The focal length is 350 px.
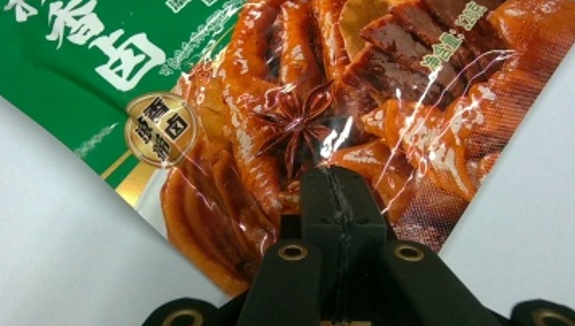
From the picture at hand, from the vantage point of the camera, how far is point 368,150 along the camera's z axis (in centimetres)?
11.5

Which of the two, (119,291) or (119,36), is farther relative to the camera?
(119,36)

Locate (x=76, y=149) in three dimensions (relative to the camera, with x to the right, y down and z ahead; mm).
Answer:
(-69, -4, 117)

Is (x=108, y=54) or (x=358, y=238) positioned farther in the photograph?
(x=108, y=54)

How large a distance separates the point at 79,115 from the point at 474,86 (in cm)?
13.7

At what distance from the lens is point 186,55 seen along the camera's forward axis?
12.6 centimetres

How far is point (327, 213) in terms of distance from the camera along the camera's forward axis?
79 mm

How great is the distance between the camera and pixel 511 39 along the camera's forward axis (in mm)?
131

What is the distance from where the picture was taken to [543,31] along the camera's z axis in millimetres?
133

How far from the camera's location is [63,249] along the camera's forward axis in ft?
0.373

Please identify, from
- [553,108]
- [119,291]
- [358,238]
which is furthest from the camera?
[553,108]

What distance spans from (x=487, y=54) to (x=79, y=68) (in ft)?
0.485

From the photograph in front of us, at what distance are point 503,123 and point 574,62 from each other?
0.165 ft

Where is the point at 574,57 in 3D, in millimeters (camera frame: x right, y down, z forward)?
(115, -42, 137)

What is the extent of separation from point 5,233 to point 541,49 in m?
0.201

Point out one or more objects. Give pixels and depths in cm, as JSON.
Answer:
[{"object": "foil", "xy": [343, 102], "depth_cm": 11.9}]

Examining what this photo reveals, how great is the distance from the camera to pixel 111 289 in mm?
109

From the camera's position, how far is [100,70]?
0.411 ft
